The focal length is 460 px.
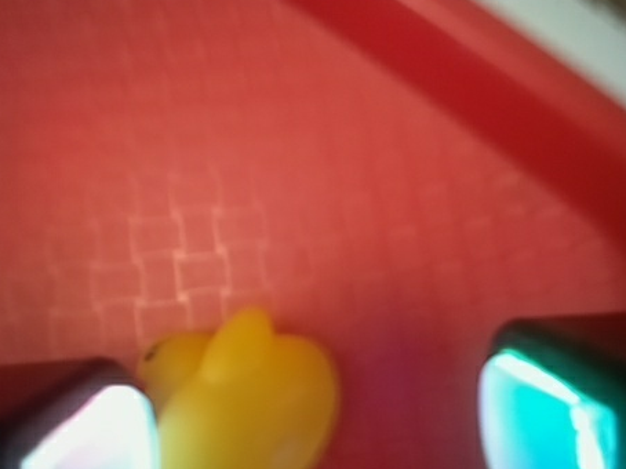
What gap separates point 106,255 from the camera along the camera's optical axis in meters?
0.095

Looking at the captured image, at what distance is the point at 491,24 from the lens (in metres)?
0.087

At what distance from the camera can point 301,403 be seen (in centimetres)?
7.2

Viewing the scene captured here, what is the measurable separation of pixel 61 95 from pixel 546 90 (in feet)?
0.342

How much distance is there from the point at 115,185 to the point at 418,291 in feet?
0.226

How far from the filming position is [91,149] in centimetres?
9.9

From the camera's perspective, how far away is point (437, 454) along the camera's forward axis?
0.091 meters

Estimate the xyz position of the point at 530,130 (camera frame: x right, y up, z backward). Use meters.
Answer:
(0.046, 0.022, -0.094)

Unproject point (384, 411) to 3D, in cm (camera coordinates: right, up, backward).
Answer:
(1.4, -3.6, -9.2)

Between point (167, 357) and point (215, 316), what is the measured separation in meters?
0.017

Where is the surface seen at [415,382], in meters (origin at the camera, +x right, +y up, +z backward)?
(0.021, -0.031, -0.093)

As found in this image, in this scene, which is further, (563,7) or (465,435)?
(563,7)

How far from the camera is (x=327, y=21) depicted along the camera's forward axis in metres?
0.104

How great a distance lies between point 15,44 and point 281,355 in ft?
0.315

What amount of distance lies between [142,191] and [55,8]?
2.04 inches

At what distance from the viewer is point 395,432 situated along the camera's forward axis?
0.299 feet

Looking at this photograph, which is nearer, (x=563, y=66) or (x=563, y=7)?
(x=563, y=66)

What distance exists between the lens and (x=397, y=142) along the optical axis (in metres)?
0.102

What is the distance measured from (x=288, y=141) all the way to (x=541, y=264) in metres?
0.062

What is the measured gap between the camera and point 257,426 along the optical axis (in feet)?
0.231
